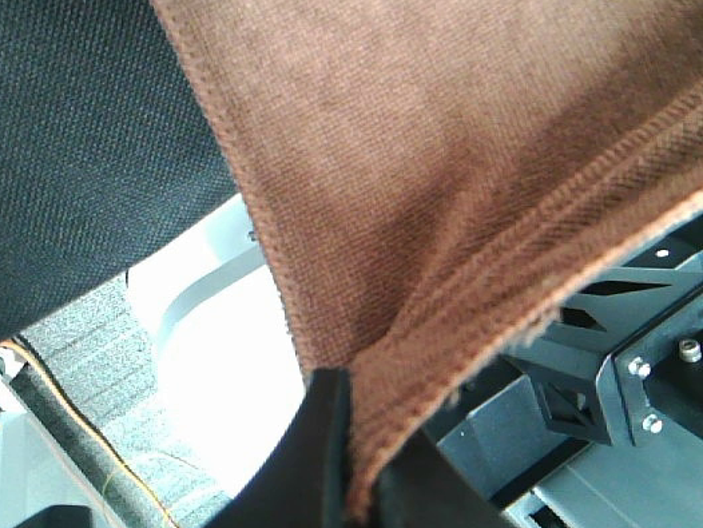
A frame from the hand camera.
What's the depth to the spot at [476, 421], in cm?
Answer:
38.9 centimeters
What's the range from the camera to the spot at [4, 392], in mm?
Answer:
1009 millimeters
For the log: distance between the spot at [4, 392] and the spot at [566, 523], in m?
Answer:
0.890 meters
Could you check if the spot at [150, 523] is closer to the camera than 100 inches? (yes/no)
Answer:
Yes
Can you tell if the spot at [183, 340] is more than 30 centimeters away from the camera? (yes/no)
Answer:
Yes
